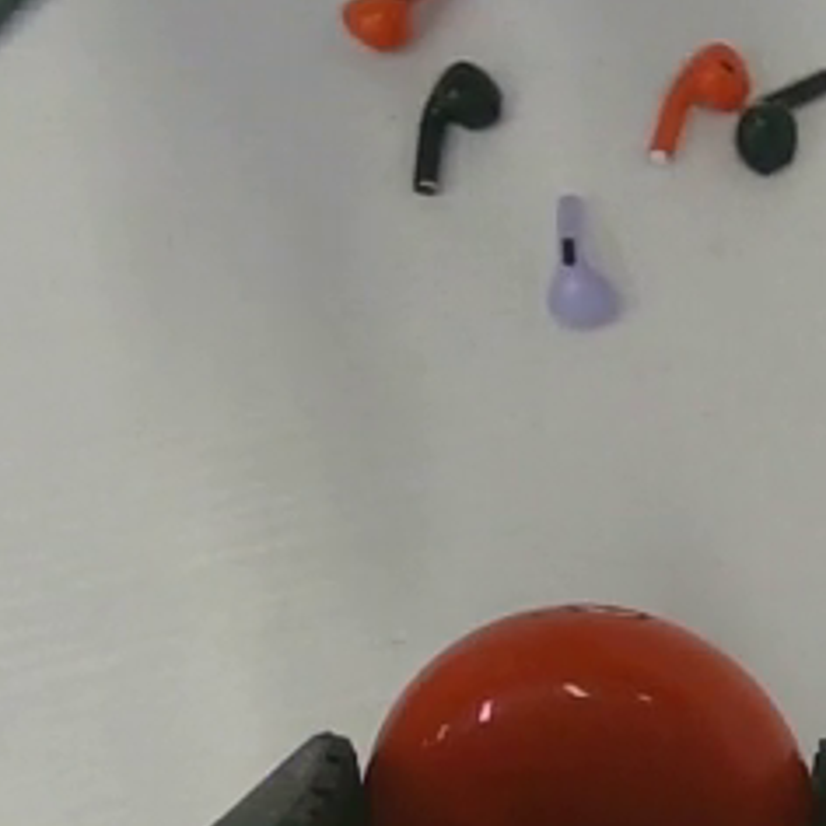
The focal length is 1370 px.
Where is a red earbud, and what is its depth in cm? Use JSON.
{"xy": [715, 82], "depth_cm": 32.3}
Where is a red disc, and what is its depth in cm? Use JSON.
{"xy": [589, 792], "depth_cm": 13.3}
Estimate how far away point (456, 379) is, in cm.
31.5
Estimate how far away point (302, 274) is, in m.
0.316
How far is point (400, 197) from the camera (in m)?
0.321
